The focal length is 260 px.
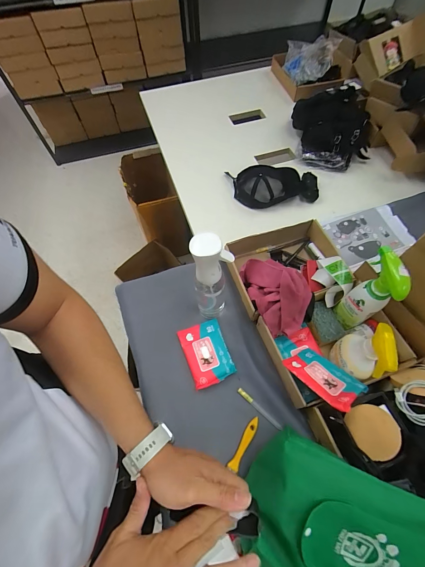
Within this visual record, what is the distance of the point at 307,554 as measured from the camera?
386 mm

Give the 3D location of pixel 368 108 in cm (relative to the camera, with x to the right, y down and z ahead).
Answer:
(57.8, -64.7, 97.1)

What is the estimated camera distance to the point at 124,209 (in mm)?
1792

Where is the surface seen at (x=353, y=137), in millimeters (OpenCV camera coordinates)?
(493, -509, 916)

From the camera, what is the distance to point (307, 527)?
0.385 m

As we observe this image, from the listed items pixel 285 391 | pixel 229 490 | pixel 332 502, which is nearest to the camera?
pixel 229 490

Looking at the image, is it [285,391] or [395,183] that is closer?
[285,391]

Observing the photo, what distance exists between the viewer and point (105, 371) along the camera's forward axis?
1.114ft

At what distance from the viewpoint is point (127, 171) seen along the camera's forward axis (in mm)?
1456

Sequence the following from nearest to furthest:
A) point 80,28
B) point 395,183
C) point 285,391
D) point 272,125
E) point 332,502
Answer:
point 332,502
point 285,391
point 395,183
point 272,125
point 80,28

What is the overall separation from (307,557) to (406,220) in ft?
2.833

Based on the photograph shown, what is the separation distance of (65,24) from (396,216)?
1.855 meters

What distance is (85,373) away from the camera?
0.331m

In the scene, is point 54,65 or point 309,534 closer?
point 309,534

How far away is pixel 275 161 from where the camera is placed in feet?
3.333

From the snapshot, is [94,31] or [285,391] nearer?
[285,391]

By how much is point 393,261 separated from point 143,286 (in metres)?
0.572

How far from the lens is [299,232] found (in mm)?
756

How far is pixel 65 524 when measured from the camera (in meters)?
0.258

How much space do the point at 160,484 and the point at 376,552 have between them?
13.68 inches

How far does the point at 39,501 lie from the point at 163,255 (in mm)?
1154

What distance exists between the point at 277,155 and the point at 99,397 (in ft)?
3.378

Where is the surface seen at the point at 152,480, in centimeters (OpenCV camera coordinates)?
(-6.7, 22.0, 29.3)
